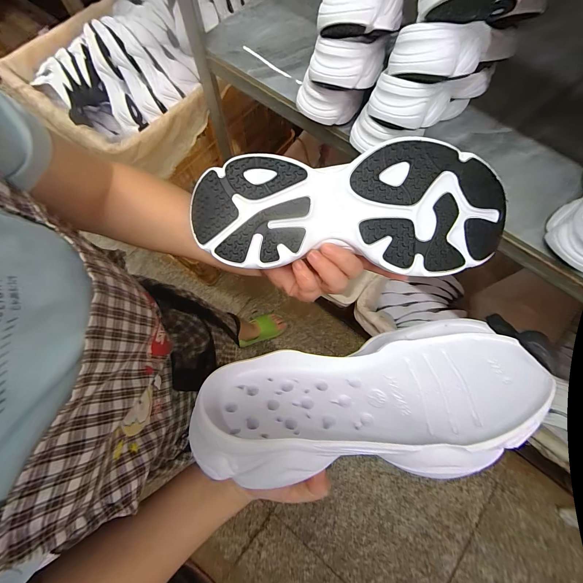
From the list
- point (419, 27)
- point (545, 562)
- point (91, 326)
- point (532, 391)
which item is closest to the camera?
point (91, 326)

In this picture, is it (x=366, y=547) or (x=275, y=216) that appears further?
(x=366, y=547)

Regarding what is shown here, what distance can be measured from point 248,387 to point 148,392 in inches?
4.92

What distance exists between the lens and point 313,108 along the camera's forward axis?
431 mm

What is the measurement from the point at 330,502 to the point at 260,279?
94.1 centimetres

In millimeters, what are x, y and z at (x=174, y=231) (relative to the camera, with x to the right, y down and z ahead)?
(-125, -64, 310)

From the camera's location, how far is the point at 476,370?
0.831 feet

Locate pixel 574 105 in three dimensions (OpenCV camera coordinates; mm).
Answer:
(477, -312, 492)

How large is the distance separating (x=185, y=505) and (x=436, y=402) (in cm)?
24.7

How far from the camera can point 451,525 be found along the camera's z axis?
1.060 m

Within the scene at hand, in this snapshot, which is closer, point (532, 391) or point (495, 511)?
point (532, 391)

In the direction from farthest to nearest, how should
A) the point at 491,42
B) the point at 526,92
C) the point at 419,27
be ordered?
the point at 526,92 > the point at 491,42 > the point at 419,27

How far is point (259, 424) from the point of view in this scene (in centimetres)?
22.0

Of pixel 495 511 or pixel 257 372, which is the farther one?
pixel 495 511

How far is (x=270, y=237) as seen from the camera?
25.0cm

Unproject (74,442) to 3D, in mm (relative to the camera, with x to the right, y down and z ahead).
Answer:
(-138, 96, 186)

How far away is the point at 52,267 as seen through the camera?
0.589 feet

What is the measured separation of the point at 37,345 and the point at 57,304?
0.026m

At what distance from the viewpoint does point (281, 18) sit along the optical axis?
0.547 metres

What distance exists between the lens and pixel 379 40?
37.3 cm

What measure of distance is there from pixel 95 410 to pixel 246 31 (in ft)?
2.154

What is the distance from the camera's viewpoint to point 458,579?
1.011m

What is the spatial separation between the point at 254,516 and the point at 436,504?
2.217 feet
